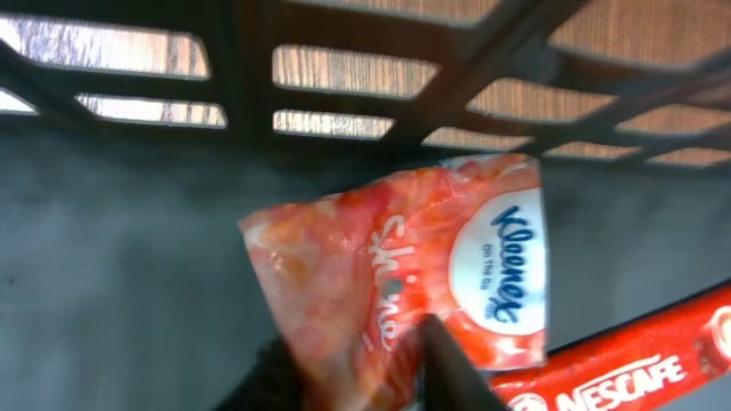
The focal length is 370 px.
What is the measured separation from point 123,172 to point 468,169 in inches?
3.54

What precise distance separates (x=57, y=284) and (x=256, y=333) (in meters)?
0.051

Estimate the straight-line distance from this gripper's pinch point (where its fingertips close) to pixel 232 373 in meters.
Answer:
0.038

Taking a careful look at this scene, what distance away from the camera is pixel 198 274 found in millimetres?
100

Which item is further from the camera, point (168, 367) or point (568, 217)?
point (568, 217)

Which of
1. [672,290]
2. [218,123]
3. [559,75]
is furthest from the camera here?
[672,290]

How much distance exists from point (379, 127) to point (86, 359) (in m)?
0.094

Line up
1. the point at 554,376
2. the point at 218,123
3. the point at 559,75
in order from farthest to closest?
the point at 554,376 > the point at 218,123 > the point at 559,75

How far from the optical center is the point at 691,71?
60 mm

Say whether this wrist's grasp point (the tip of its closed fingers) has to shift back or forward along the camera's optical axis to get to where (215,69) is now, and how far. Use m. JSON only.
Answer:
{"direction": "back", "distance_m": 0.033}

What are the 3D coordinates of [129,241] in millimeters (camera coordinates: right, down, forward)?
(-62, 9, 96)

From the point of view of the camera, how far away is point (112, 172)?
0.095 metres

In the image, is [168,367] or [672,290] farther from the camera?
[672,290]

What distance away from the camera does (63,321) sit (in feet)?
0.302

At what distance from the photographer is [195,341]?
9.9 centimetres

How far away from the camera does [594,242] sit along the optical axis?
129mm

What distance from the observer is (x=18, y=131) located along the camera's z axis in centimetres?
8.7

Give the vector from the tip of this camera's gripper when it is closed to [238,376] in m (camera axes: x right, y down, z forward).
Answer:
(-0.034, 0.013, 0.006)

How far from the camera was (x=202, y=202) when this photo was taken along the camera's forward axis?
10.0cm

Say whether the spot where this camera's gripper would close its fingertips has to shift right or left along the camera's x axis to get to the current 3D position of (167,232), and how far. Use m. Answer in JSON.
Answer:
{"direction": "left", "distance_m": 0.052}

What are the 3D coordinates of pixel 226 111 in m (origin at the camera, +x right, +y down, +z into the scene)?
(-0.030, -0.020, 0.078)

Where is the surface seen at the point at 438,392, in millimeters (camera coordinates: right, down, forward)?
(15, 38, 75)

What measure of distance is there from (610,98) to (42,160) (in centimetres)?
12.9

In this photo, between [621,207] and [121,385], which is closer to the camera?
[121,385]

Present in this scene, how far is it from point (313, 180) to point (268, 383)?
56 millimetres

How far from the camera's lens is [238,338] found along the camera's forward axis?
0.333 ft
